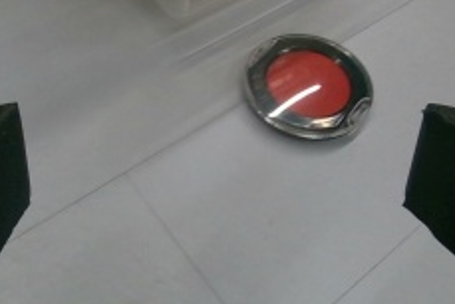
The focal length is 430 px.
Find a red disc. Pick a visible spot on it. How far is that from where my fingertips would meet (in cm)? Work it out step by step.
Where the fingertips would meet: pixel (209, 142), depth ≈ 10.8 cm
Red disc: pixel (308, 86), depth ≈ 20.5 cm
Forward = object depth - fingertip depth = 20.5 - 10.8 = 9.7 cm
Right of the fingertips ≈ 5.1 cm
Down from the fingertips ≈ -3.1 cm
Total distance = √(forward² + right² + down²) = √(9.7² + 5.1² + (-3.1)²) = 11.4 cm
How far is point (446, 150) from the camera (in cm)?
8.4
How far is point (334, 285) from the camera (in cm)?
16.5
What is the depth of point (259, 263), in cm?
16.8
